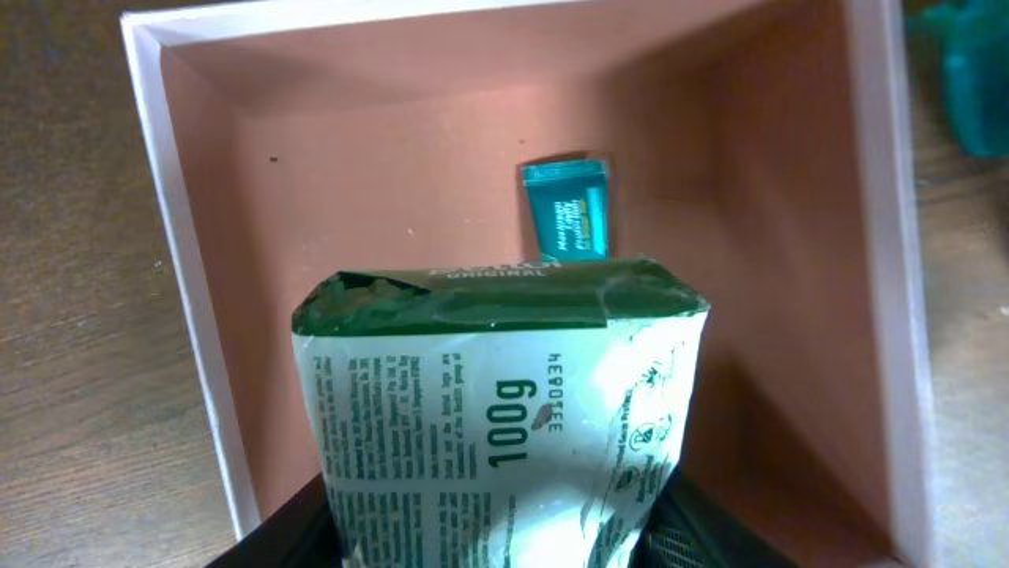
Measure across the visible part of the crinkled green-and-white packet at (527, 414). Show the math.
True span: about 4.6 cm
Endpoints: (311, 420), (686, 411)
Apparent span = sqrt((686 - 311)^2 + (420 - 411)^2) = 375 px
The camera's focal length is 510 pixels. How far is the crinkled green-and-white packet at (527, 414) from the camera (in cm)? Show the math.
Distance = focal length * true span / apparent span = 510 * 4.6 / 375 = 6.3 cm
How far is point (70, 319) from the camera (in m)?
0.192
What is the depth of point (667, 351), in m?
0.062
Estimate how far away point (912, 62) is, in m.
0.247
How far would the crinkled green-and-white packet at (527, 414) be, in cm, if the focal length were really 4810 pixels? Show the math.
Distance = focal length * true span / apparent span = 4810 * 4.6 / 375 = 59.0 cm
